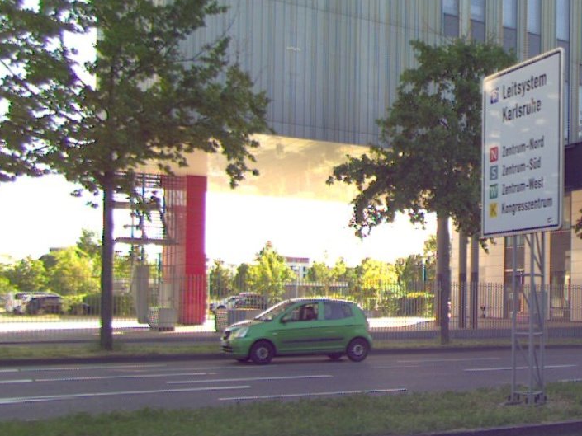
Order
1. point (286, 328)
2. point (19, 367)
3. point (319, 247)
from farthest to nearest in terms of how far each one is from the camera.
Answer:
point (319, 247), point (286, 328), point (19, 367)

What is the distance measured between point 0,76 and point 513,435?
1604 cm

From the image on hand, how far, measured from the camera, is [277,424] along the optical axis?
7.34 meters

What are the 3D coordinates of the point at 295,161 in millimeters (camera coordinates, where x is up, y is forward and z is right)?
(2456, 38032, 341)

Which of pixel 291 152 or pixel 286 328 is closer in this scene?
pixel 286 328

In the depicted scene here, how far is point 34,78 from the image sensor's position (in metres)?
21.5

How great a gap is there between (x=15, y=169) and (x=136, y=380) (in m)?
12.6

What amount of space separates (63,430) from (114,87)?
14082mm

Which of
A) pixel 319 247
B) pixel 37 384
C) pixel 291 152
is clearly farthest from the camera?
pixel 319 247

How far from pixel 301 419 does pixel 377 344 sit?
12.4m

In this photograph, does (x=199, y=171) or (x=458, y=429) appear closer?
(x=458, y=429)

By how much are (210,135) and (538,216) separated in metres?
17.2

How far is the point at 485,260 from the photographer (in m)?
48.8

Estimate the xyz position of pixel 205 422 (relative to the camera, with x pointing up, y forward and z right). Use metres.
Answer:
(-1.78, 7.54, -0.76)

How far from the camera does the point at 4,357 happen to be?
767 inches

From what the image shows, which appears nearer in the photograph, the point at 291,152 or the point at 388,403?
the point at 388,403

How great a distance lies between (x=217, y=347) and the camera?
69.4 ft

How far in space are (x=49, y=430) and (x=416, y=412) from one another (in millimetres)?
3216

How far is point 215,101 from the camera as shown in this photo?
72.5 feet

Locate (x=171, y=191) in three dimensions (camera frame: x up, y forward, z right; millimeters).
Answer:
(1179, 42081, -5609)

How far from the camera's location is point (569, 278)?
4113cm

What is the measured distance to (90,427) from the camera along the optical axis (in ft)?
24.7

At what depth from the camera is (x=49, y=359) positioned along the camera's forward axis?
61.6ft
